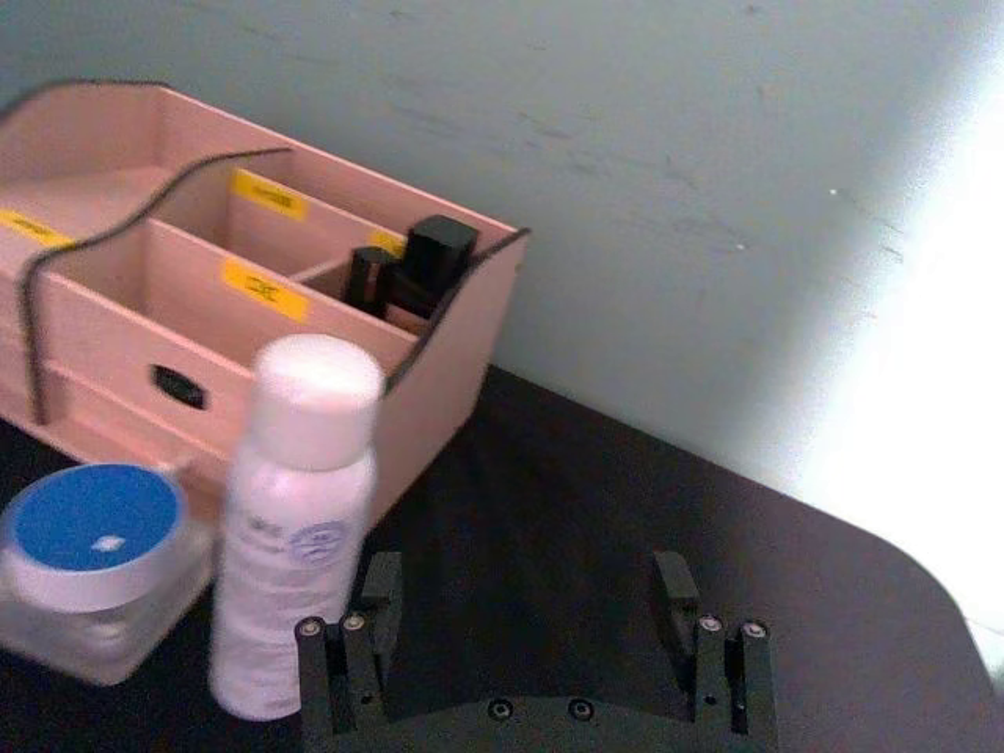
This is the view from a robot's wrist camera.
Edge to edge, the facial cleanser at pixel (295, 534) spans 4.3 cm.
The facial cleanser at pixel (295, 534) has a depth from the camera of 17.7 cm.
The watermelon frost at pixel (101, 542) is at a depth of 20.8 cm.
